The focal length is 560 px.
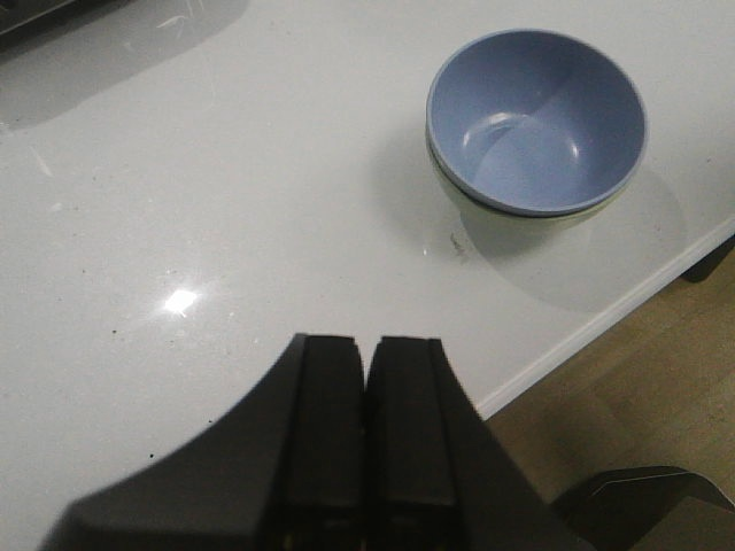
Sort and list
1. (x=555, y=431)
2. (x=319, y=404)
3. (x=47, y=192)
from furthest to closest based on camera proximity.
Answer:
(x=555, y=431), (x=47, y=192), (x=319, y=404)

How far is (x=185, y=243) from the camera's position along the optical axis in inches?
15.84

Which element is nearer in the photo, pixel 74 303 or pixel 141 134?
pixel 74 303

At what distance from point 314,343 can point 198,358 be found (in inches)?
10.79

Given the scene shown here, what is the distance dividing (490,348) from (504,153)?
0.451ft

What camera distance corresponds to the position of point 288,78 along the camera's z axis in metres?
0.472

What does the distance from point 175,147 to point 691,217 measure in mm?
380

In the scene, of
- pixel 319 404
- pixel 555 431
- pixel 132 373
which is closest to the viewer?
pixel 319 404

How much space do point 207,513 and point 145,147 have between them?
16.90 inches

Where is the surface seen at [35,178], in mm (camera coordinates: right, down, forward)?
(-258, -55, 439)

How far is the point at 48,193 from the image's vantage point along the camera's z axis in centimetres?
43.2

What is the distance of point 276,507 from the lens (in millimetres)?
69

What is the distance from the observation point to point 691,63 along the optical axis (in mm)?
447

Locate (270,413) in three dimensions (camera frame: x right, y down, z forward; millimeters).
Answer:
(-15, 25, 85)

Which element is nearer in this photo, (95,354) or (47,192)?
(95,354)

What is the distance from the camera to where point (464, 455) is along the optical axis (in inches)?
3.10

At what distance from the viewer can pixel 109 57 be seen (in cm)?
49.9

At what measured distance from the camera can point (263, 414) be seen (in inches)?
3.32

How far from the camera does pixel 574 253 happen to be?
37.7cm

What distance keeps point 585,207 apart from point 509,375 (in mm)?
110

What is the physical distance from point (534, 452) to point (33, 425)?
0.907 m

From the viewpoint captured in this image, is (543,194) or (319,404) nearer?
(319,404)

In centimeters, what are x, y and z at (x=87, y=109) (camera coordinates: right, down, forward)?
(-23.2, -11.6, 47.0)
